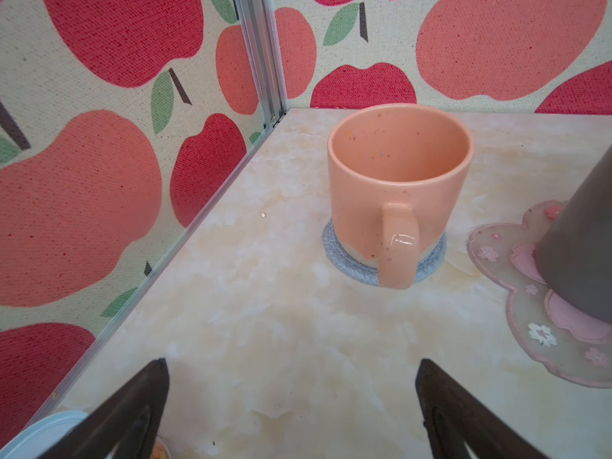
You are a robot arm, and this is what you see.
1. How far does the camera sit from the point at (326, 89)?
45.4 cm
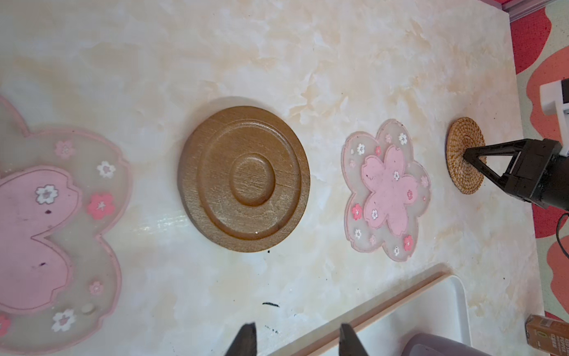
2. How far does the camera sit from the point at (341, 170)?
28.3 cm
